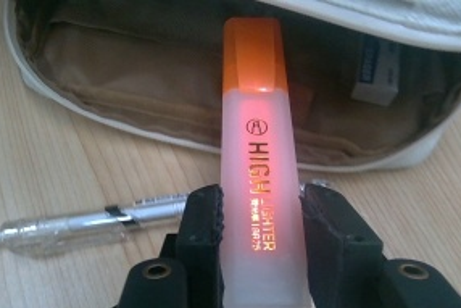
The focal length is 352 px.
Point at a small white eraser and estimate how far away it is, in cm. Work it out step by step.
Location: (377, 73)
Edge pixels: (362, 67), (398, 75)
Apparent span = sqrt((398 - 362)^2 + (75 - 67)^2) = 37 px
Physical span ≈ 1.7 cm
Distance = focal length * physical span / apparent span = 352 * 1.7 / 37 = 16.2 cm
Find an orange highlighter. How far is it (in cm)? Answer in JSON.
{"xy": [257, 162], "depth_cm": 9.1}
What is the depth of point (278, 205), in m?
0.09
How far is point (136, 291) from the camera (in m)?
0.06
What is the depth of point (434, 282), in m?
0.07
